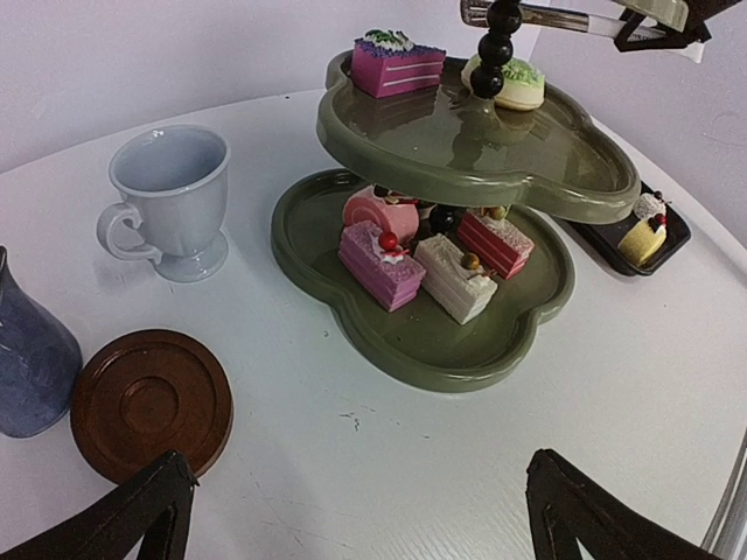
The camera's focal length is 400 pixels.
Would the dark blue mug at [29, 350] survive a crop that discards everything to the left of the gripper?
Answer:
No.
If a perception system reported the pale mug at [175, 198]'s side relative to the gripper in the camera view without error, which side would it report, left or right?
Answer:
Left.
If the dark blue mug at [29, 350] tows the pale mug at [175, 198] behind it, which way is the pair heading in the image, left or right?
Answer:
Left.
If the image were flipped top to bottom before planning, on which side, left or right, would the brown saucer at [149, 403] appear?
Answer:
Left.
